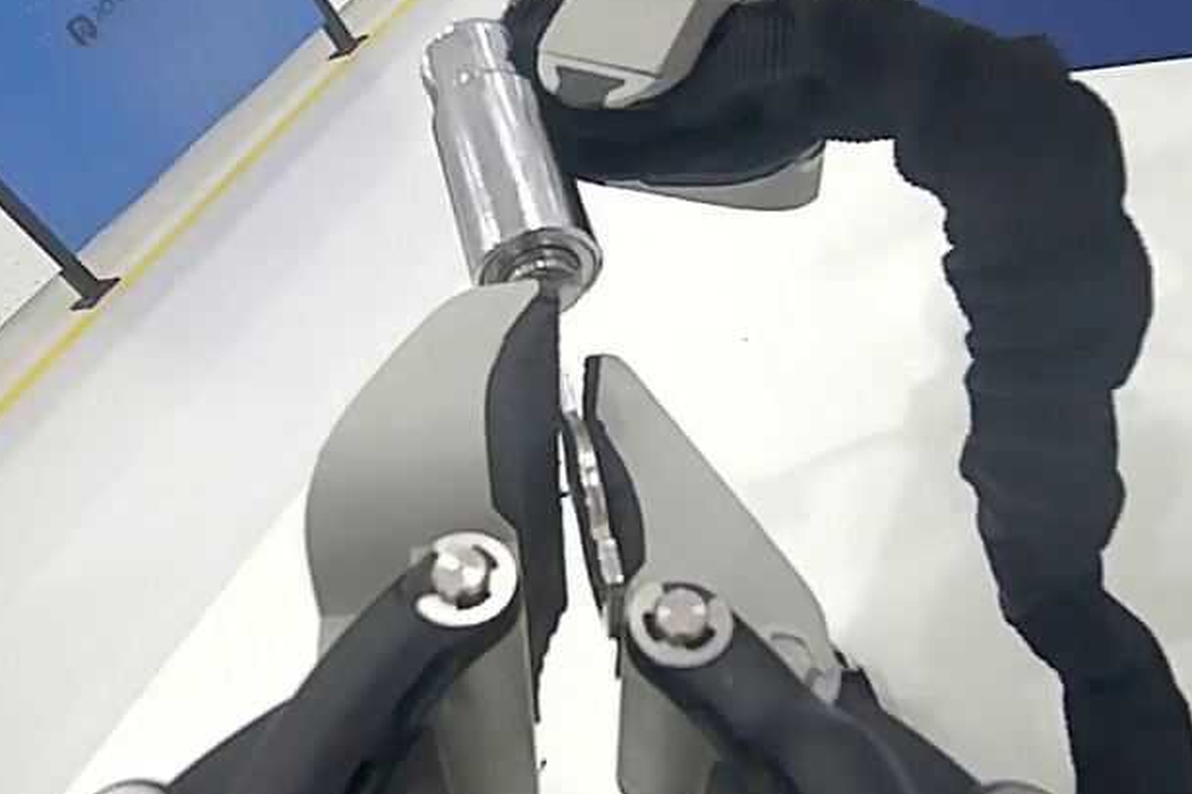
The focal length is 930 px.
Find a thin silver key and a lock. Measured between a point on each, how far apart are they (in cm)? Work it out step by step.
Thin silver key: at (582, 483), depth ≈ 11.8 cm
Lock: at (508, 169), depth ≈ 13.7 cm
Offset across the image ≈ 4.5 cm
Depth offset = 13.7 - 11.8 = 1.9 cm
Straight-line distance = √(offset across the image² + depth offset²) = √(4.5² + 1.9²) = 4.9 cm
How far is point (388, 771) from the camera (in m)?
0.078
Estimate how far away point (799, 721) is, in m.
0.080
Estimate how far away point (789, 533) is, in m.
0.401
